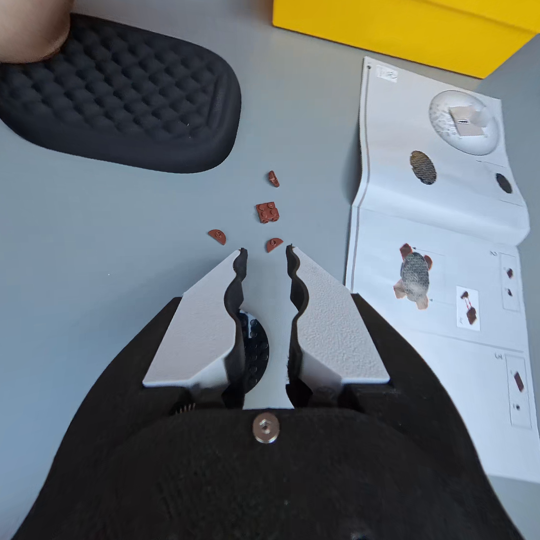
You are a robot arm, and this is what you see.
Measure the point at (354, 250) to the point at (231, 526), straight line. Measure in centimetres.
It comes to 19.1 cm.
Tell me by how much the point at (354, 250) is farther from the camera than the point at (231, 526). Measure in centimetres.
It's 16.2 cm deeper.
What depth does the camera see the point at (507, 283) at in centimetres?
Roughly 21.6 cm from the viewpoint.
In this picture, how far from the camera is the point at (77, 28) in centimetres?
The depth is 18.9 cm.
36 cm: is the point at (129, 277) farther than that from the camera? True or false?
false
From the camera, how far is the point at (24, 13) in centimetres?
I'd say 15.1 cm.
